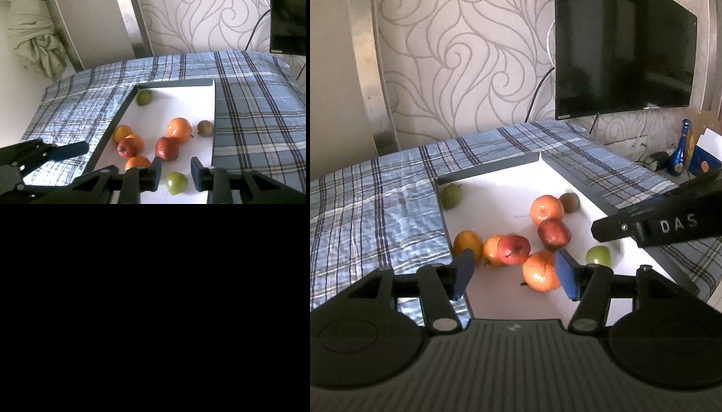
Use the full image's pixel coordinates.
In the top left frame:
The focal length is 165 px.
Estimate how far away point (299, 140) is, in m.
0.213
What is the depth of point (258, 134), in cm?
24.4
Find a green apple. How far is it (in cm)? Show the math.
Position in the image: (177, 183)
Edge pixels: (167, 183), (188, 183)
Size in the image = 188 - 167 = 21 px
Physical size ≈ 2.5 cm
Depth = focal length * physical size / size in the image = 165 * 2.5 / 21 = 19.6 cm
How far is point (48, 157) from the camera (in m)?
0.142
